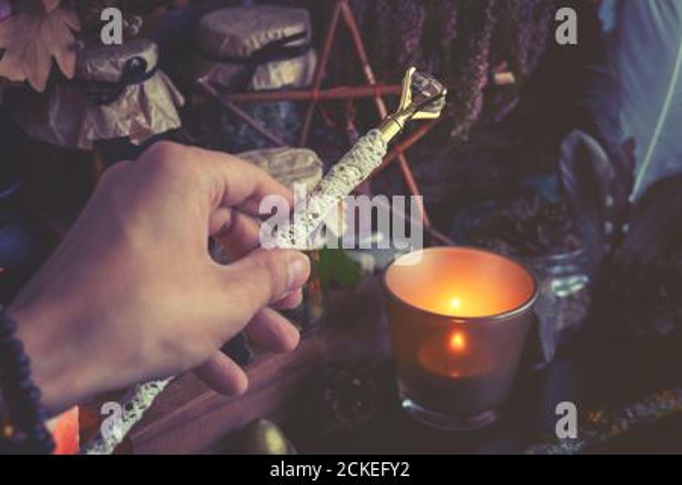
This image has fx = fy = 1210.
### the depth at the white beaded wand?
0.438 metres

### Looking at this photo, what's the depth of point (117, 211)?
0.416 metres

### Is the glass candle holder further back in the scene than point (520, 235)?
no

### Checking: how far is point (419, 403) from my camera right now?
0.605 metres

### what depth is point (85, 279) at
0.406 metres

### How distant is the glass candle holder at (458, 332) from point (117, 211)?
0.206 metres

